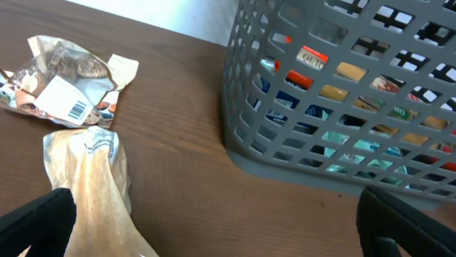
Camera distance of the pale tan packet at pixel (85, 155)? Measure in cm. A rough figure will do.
21 cm
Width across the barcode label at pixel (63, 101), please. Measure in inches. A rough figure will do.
2 in
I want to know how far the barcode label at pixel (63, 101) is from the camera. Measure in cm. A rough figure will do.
27 cm
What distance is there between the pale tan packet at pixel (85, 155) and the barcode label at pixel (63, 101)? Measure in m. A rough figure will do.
0.09 m
